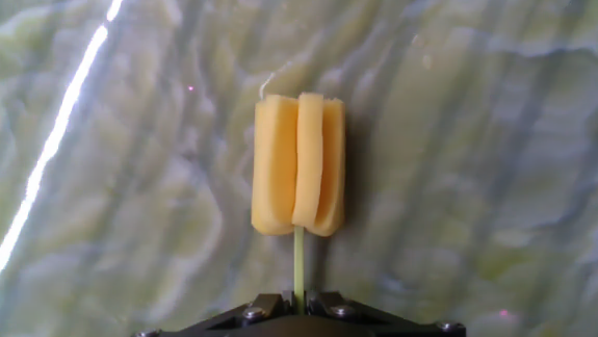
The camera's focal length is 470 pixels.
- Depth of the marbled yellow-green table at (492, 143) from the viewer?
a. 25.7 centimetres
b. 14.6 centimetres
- a
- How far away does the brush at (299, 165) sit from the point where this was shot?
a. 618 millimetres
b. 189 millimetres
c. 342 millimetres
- b
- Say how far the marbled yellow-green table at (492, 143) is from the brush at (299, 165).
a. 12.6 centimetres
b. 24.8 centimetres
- a
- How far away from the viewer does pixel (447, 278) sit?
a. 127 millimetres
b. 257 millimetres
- b
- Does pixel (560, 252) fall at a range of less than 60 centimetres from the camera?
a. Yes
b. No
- a
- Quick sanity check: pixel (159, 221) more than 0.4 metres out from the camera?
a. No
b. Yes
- a
